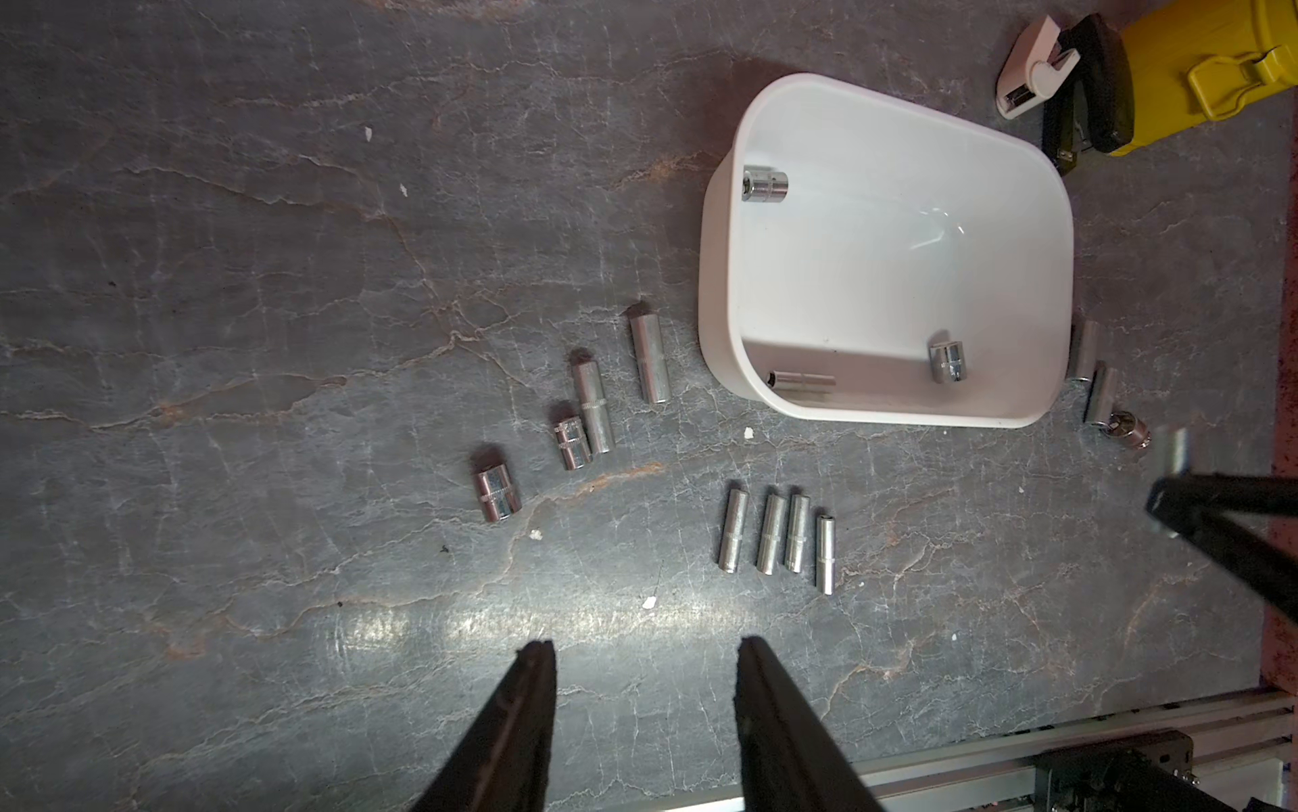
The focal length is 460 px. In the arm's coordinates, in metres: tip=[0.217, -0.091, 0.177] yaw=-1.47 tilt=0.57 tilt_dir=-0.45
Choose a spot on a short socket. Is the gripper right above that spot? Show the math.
Short socket: at (497, 494)
Where the gripper would land: (549, 501)
Gap right in the image ≈ -0.027 m
Gap up in the image ≈ 0.009 m
Image right, in the arm's axes = (cos(yaw), sin(yaw)) = (cos(-1.47), sin(-1.47)) = (0.101, -0.995)
Image up, in the arm's axes = (-sin(yaw), cos(yaw)) = (0.995, 0.101)
Move = gap right * image right + gap up * image up = -0.027 * (0.101, -0.995) + 0.009 * (0.995, 0.101) = (0.006, 0.028) m
Target = tip + move = (0.217, -0.091) + (0.006, 0.028) = (0.223, -0.063) m
Distance to move = sqrt(0.006^2 + 0.028^2) = 0.029 m
Lined up (within 0.02 m)? 0.029 >= 0.02, so no
